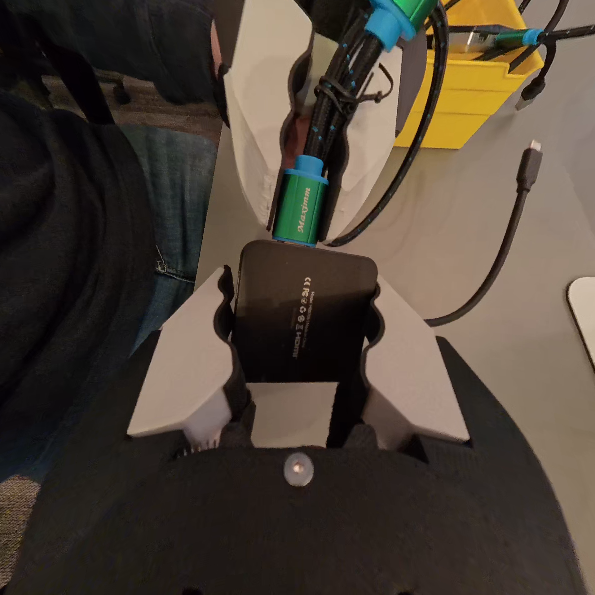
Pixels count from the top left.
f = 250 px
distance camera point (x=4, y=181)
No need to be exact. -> Around 0.20 m.
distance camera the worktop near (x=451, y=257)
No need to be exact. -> Around 0.29 m.
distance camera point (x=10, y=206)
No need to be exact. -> Around 0.19 m.
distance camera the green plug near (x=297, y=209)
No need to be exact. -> Around 0.10 m.
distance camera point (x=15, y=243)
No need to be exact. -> Around 0.19 m.
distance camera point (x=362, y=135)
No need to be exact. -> Around 0.10 m.
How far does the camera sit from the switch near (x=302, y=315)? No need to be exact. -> The camera is 0.11 m from the switch near (x=302, y=315).
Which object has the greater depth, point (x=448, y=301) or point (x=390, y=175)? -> Looks like point (x=390, y=175).
